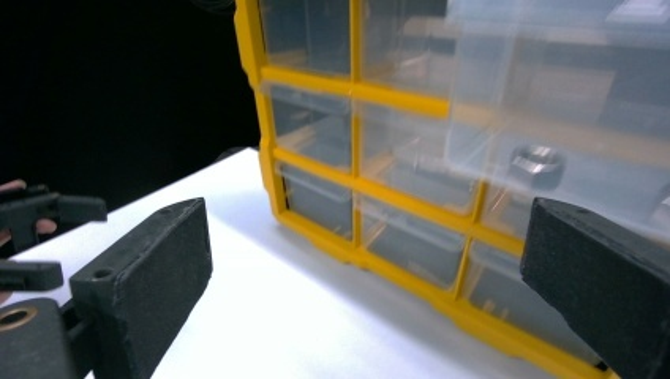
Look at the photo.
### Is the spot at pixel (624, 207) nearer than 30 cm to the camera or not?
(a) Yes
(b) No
a

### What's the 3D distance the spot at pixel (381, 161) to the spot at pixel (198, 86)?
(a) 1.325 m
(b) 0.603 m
a

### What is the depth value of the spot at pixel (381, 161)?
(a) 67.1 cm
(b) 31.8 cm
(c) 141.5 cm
b

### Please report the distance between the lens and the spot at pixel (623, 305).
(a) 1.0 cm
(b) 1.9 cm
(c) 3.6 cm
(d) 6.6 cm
d

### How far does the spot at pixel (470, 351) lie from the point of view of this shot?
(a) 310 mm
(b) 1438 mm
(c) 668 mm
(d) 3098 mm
a

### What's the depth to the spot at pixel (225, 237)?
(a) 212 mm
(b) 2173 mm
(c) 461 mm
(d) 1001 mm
c

